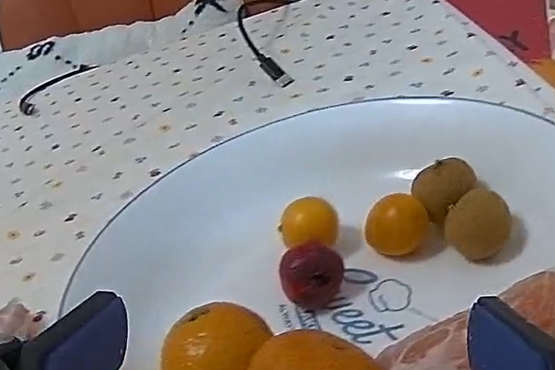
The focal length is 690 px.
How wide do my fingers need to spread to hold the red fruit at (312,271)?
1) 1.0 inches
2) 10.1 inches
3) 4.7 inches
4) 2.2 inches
1
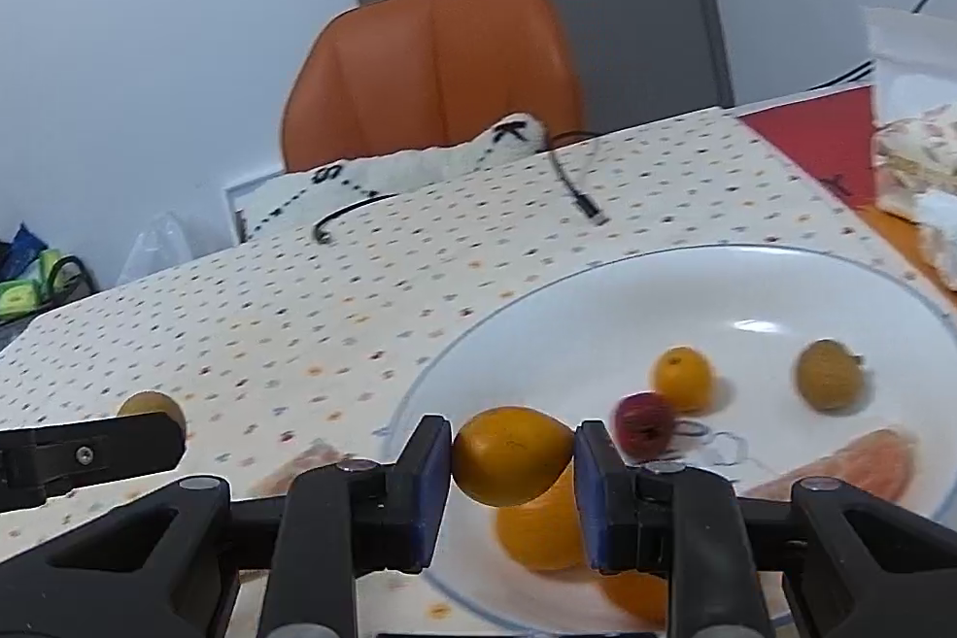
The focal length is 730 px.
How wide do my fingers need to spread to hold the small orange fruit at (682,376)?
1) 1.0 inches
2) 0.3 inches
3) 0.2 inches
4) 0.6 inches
1
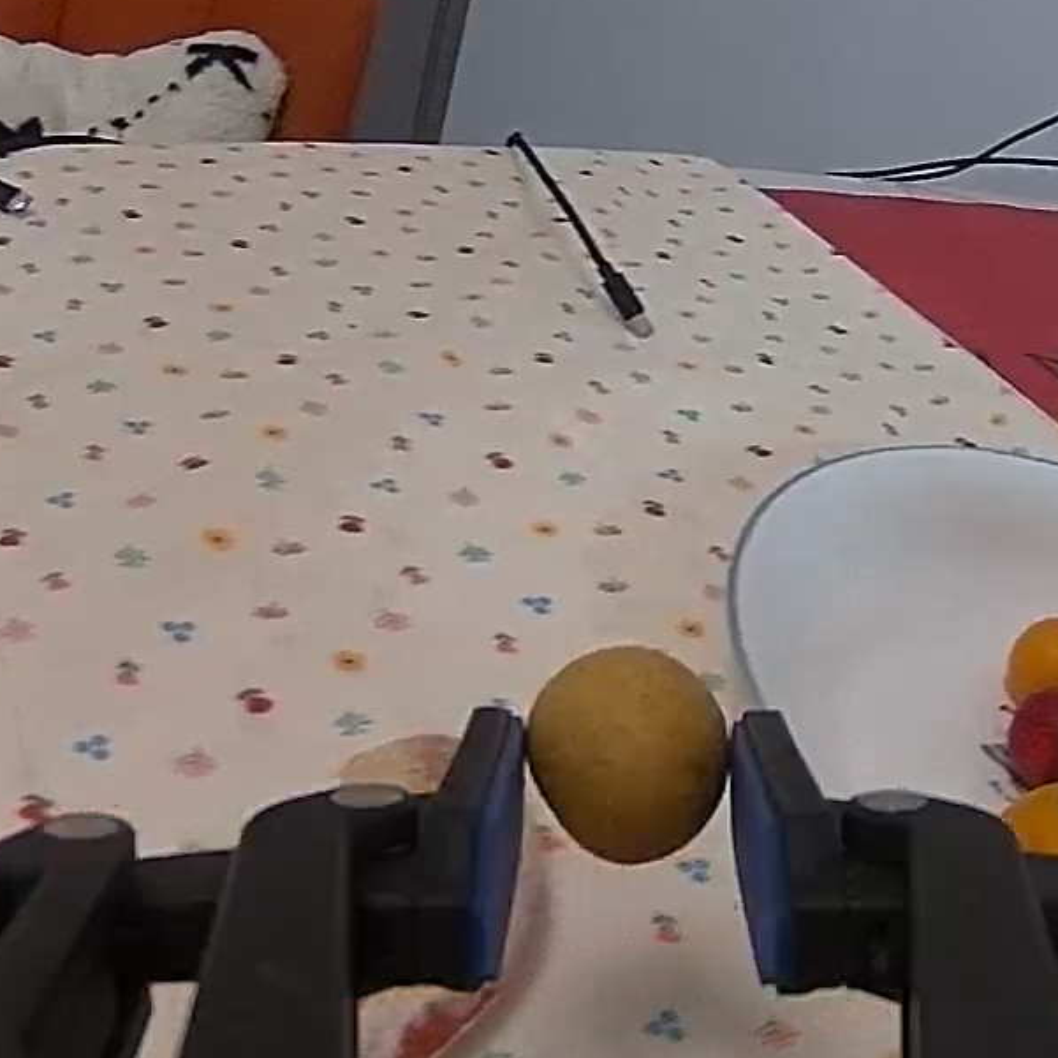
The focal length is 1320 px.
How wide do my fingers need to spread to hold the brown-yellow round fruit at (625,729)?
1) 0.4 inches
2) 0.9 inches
2
